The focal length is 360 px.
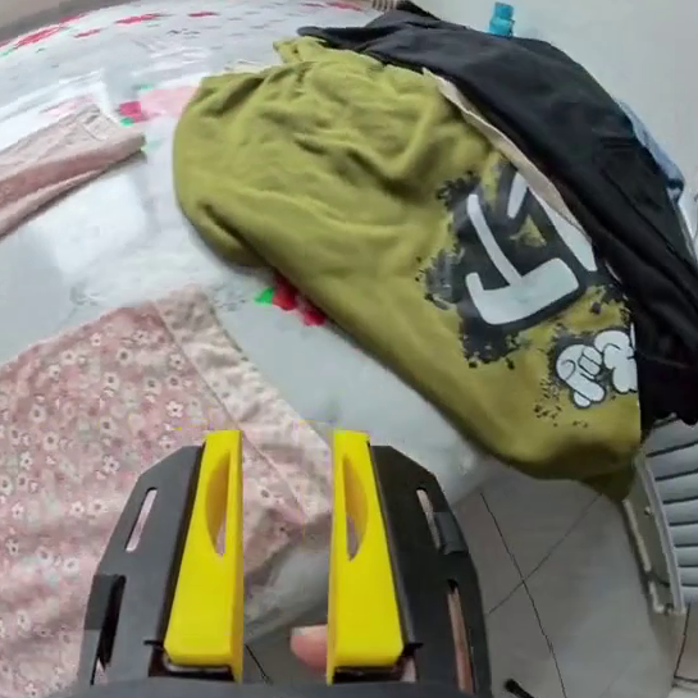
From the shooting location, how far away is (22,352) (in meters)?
0.190

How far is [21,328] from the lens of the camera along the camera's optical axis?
207 millimetres

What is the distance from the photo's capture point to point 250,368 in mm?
234

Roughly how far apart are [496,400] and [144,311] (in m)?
0.264

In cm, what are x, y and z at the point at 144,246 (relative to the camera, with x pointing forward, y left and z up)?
(27.3, 16.6, 9.6)

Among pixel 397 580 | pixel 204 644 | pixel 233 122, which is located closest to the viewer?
pixel 204 644

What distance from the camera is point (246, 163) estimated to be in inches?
13.31

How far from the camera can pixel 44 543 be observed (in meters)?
0.136

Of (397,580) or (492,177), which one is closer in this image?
(397,580)

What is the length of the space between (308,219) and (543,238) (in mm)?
193

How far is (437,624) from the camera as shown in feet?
0.188

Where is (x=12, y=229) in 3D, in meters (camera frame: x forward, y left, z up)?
(0.253, 0.316, 0.147)

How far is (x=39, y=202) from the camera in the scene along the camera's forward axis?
0.896ft

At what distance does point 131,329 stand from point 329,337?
0.468 ft

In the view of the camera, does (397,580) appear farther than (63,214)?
No

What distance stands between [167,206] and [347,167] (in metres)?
0.180

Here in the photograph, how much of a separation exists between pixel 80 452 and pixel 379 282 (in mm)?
248

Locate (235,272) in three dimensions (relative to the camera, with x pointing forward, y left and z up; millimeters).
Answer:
(280, 87, 64)

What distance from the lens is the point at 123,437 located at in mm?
184

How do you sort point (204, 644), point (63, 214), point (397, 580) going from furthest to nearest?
1. point (63, 214)
2. point (397, 580)
3. point (204, 644)

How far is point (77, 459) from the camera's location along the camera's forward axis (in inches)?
6.61

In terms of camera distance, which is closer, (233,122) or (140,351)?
(140,351)

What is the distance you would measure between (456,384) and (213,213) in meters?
0.231
